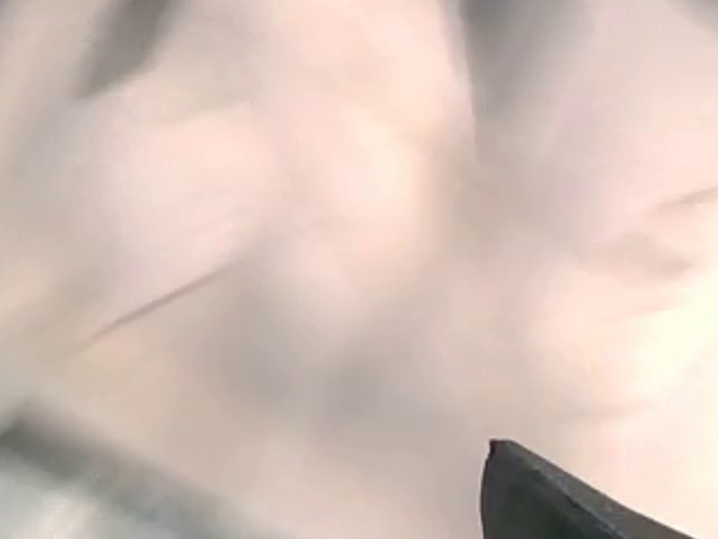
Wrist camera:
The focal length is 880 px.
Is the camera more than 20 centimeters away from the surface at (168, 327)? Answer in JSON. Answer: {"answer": true}
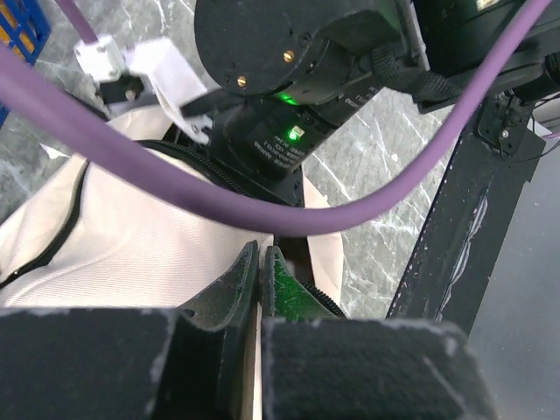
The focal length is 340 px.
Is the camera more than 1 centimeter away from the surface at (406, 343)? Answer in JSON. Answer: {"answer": true}
